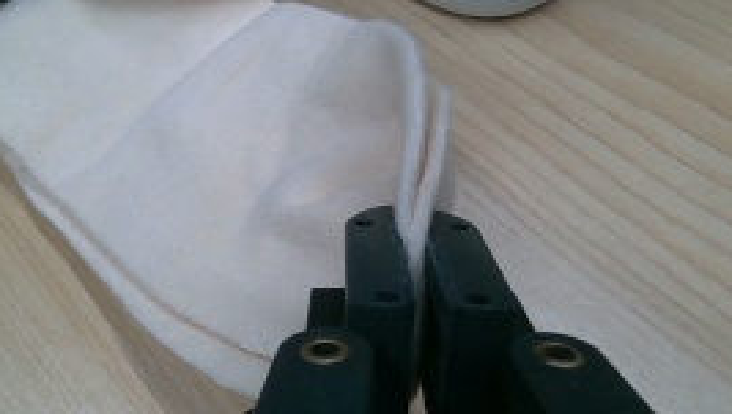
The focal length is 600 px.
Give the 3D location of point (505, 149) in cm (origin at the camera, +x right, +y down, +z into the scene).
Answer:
(3.7, -1.5, 15.8)

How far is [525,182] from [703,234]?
0.139 feet

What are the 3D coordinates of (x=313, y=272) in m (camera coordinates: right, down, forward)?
(-0.011, 0.013, 0.120)

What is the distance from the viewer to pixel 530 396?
0.205 feet

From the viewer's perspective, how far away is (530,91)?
169mm

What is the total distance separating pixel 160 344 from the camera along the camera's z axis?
4.86 inches

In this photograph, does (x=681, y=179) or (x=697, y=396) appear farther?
(x=681, y=179)

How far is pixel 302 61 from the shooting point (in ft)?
0.524

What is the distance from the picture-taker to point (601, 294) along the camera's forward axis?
5.22 inches

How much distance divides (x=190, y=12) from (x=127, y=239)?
0.243 ft

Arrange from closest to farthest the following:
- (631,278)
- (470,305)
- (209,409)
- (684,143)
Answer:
1. (470,305)
2. (209,409)
3. (631,278)
4. (684,143)

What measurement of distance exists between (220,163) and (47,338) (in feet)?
0.187

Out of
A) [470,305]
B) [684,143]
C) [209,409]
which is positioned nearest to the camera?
[470,305]

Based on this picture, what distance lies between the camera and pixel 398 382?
2.89 inches

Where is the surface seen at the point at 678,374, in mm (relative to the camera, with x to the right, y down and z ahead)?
(64, 35, 121)

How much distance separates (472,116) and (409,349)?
0.343 ft

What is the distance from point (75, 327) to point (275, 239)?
5.3 centimetres

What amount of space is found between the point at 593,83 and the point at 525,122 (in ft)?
0.081

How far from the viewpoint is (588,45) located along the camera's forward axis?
17.8cm

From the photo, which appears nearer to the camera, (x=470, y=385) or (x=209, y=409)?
(x=470, y=385)

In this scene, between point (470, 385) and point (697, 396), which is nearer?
point (470, 385)

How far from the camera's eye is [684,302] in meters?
0.130

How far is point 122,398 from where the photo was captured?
4.91 inches
